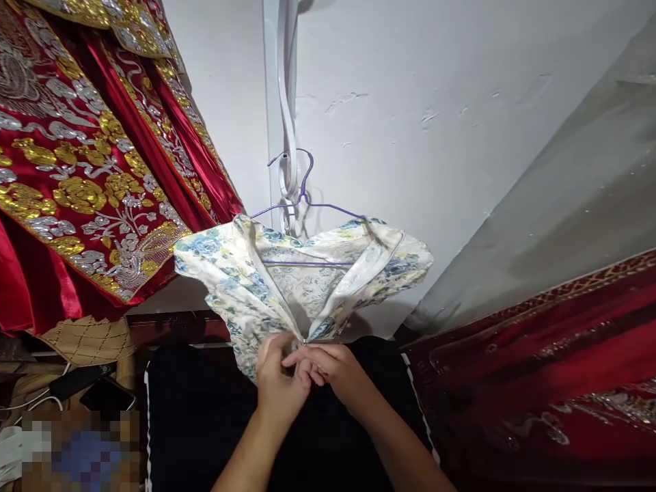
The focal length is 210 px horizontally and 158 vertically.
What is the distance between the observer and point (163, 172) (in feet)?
0.889

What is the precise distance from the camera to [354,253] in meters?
0.398

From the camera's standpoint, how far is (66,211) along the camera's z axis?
13.3 cm

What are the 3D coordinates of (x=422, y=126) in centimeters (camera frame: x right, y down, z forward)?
(13.8, -25.2, 40.9)

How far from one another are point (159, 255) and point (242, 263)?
13.6cm

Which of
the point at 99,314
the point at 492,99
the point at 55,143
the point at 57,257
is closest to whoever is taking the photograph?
the point at 55,143

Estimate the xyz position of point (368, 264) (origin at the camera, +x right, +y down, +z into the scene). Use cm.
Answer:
(5.1, 3.4, 35.1)

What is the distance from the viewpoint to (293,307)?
0.413 m

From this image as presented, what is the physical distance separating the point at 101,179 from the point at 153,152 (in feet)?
0.386

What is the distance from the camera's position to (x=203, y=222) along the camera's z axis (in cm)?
37.5

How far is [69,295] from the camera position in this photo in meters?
0.160

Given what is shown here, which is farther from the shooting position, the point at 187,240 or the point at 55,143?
the point at 187,240

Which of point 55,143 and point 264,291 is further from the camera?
point 264,291

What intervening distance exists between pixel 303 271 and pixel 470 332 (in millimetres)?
472

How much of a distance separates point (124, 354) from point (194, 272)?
35.2 centimetres

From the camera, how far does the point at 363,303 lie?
0.413 meters

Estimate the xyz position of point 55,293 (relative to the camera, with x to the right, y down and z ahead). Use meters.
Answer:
(-0.290, 0.073, 0.150)

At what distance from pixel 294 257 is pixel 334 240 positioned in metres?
0.074

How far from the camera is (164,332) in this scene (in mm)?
971

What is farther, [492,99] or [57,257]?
[492,99]

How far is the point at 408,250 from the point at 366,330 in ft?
2.477

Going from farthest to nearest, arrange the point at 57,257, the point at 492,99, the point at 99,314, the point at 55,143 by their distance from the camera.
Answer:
the point at 492,99 → the point at 99,314 → the point at 57,257 → the point at 55,143

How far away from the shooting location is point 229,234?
0.299m
